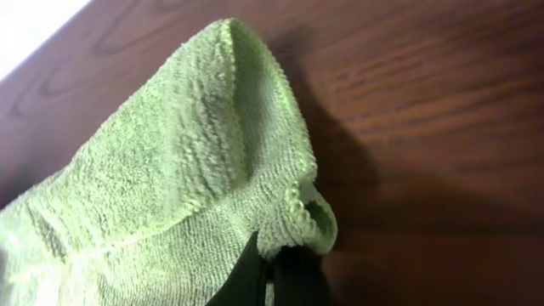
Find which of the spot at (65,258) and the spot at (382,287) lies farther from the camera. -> the spot at (65,258)
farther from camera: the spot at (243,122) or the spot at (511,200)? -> the spot at (243,122)
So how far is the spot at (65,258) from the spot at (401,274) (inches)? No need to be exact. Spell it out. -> seven inches
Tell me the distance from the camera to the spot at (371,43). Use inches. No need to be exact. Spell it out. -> four inches
